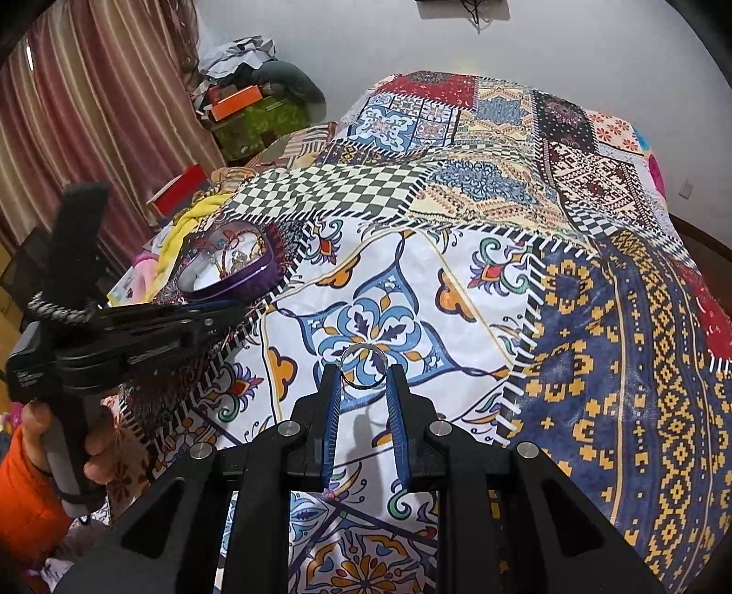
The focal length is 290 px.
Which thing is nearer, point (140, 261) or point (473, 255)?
point (473, 255)

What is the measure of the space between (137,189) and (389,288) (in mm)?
1821

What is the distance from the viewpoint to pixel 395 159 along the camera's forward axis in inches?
18.95

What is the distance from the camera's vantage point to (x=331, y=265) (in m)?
0.237

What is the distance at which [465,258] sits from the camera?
19.4 cm

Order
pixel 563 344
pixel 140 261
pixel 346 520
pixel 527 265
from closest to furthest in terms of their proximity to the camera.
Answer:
1. pixel 346 520
2. pixel 563 344
3. pixel 527 265
4. pixel 140 261

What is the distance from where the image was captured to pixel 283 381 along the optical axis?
0.180 metres

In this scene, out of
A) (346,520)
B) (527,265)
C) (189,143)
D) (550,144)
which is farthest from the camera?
(189,143)

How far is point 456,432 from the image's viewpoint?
0.075m

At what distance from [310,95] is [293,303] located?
5.469 feet

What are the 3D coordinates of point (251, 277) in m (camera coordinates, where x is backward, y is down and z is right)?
(-0.216, -0.015, -0.091)

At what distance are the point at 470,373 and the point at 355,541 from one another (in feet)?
0.381

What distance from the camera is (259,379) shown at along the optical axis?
185 millimetres

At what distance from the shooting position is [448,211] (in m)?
0.230

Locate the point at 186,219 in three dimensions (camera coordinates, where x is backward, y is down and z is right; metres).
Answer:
(-0.478, -0.156, -0.355)

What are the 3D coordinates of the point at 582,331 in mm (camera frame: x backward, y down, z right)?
(-134, 20, 129)

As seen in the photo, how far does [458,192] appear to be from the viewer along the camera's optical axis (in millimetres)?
258

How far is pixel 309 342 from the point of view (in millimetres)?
198

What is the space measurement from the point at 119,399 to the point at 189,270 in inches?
5.88

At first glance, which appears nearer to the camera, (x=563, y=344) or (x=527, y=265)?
(x=563, y=344)

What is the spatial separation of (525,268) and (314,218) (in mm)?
190

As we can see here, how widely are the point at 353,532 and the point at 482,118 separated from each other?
67.3 cm
